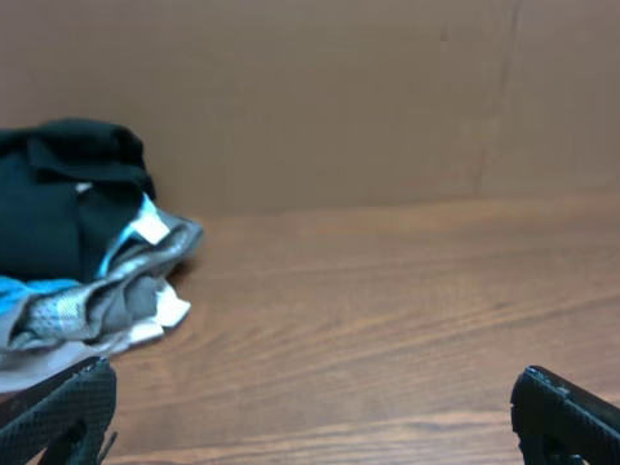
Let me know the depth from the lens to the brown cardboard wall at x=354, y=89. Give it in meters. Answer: 0.56
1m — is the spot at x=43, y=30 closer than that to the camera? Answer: yep
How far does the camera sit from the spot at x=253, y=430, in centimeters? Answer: 32
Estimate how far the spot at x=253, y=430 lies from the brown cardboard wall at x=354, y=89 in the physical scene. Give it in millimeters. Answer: 428
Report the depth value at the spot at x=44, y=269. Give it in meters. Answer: 0.33
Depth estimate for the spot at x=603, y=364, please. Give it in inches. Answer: 15
